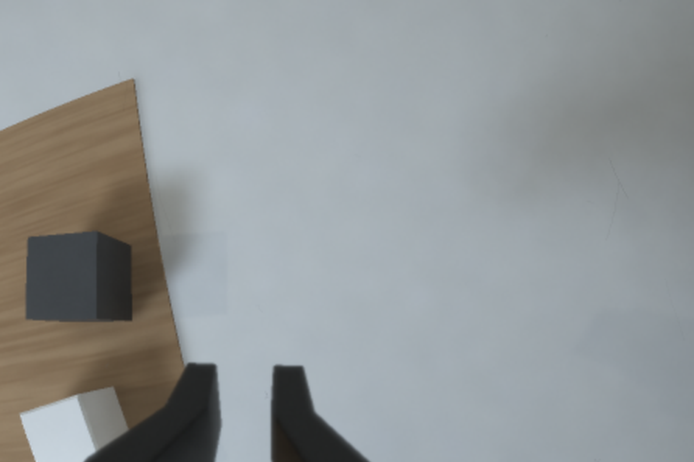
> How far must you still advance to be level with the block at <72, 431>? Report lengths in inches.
2.1 in
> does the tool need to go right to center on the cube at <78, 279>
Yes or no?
No
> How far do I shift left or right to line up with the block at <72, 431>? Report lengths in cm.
Left 8.4 cm
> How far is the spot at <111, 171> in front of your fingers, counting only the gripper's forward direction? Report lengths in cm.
14.8 cm
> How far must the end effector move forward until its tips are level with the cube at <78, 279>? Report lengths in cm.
8.5 cm
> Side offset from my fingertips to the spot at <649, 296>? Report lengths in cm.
Right 20.0 cm
